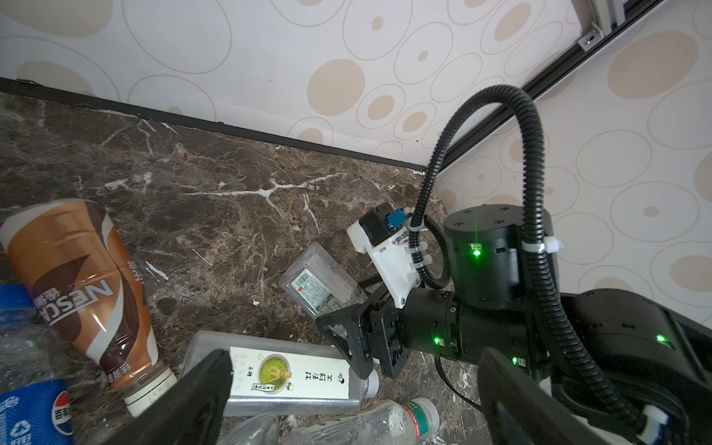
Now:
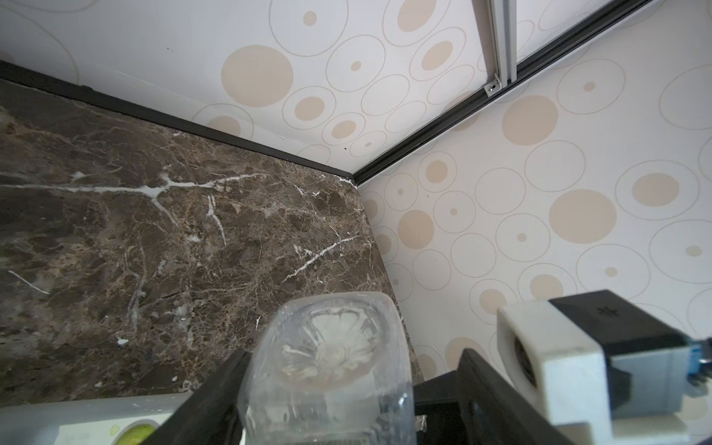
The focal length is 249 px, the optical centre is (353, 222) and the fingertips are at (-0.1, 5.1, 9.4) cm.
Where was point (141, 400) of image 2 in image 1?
[273, 342]
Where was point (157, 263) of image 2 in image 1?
[273, 247]
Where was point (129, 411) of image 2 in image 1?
[267, 347]
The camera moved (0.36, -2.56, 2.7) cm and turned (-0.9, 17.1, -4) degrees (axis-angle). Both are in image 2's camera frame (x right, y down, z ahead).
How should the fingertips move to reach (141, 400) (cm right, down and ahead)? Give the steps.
Match in image 1: (273, 342)
Lens distortion: small
Without the rotation = (273, 342) rotated by (0.9, -17.1, 4) degrees = (170, 347)
Shift in y = 347 - 400 = -53 px
Pixels from centre = 347 - 222 = 125 px
Depth = (focal length * move down - pixels from centre * move ahead) / shift = (249 * (-2.56) - 125 * 2.7) / (-53) = (-637.44 - 337.5) / (-53) = -974.94 / (-53) = 18.4 cm
Right of the camera ~ -15.7 cm
Down from the camera ~ 12.4 cm
Offset = (right, down, depth) - fingertips = (-15.7, 12.4, 18.4) - (-0.1, 5.1, 9.4) = (-15.6, 7.3, 9.0) cm
If I closed now, would that point be between the fingertips? no
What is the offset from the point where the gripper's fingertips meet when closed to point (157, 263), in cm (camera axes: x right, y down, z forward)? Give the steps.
Match in image 1: (273, 247)
Lens distortion: small
Without the rotation = (273, 247) rotated by (0.9, -17.1, 4) degrees = (178, 237)
Shift in y = 237 - 263 = -26 px
Pixels from centre = 237 - 222 = 15 px
Depth = (focal length * move down - pixels from centre * move ahead) / shift = (249 * (-2.56) - 15 * 2.7) / (-26) = (-637.44 - 40.5) / (-26) = -677.94 / (-26) = 26.1 cm
Right of the camera ~ -20.6 cm
Down from the camera ~ 4.0 cm
Offset = (right, down, depth) - fingertips = (-20.6, 4.0, 26.1) - (-0.1, 5.1, 9.4) = (-20.5, -1.1, 16.7) cm
If I closed now, would that point be between the fingertips? no
